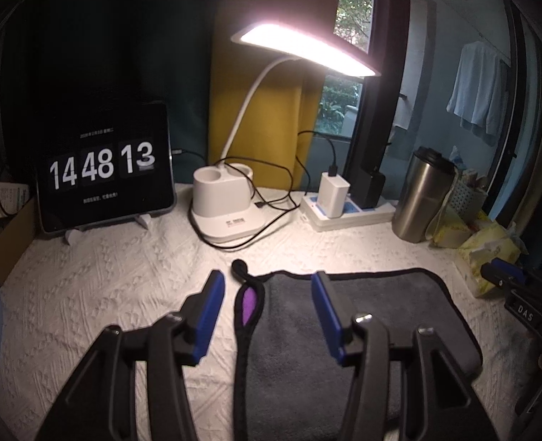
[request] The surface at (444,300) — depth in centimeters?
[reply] 22.9 centimetres from the camera.
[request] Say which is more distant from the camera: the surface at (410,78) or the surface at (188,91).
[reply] The surface at (410,78) sits farther back.
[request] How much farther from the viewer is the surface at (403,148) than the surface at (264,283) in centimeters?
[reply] Estimated 165.6 centimetres.
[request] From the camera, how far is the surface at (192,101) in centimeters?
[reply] The surface at (192,101) sits about 30.2 centimetres away.
